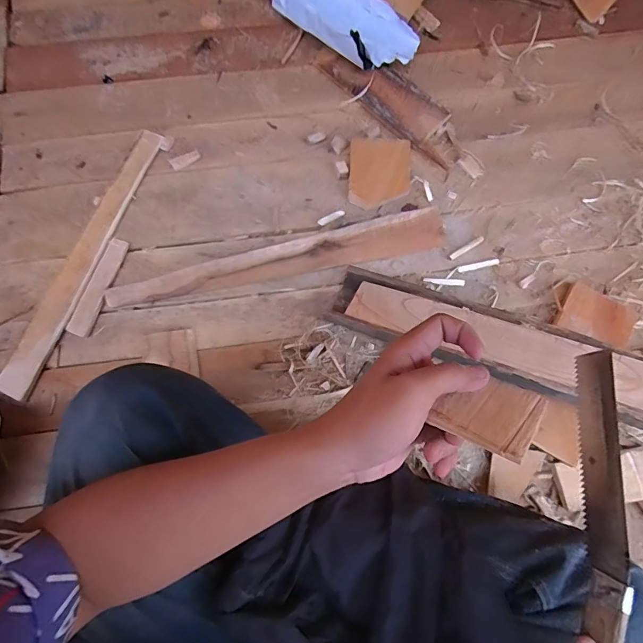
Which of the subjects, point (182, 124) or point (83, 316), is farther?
point (182, 124)

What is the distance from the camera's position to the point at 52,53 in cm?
71.6

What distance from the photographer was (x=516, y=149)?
2.235 ft

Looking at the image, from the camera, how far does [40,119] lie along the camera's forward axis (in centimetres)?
68.4

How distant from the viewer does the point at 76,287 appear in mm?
615

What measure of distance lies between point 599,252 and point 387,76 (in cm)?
43.2

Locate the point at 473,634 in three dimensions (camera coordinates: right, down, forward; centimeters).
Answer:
(12.2, 25.1, 33.9)

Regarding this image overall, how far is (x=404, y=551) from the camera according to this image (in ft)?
1.236

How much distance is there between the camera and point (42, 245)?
63.4 centimetres

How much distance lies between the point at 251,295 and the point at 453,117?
1.473 ft

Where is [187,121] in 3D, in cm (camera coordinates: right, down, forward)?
(-21.9, -32.7, 69.4)

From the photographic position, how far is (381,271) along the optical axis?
636 mm

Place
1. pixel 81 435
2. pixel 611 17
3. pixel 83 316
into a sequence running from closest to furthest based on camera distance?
1. pixel 81 435
2. pixel 83 316
3. pixel 611 17

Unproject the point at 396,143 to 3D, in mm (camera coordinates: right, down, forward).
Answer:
(119, -284, 677)

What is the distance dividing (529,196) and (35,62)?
0.842 meters

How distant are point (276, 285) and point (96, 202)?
0.305 m

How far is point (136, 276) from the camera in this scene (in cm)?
63.3

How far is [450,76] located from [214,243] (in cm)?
48.7

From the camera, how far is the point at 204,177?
0.668 metres

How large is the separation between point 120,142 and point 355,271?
0.428 m

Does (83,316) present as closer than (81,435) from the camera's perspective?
No

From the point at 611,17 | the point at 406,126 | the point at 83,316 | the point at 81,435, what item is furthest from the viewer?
the point at 611,17

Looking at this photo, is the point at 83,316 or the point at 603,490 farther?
the point at 83,316
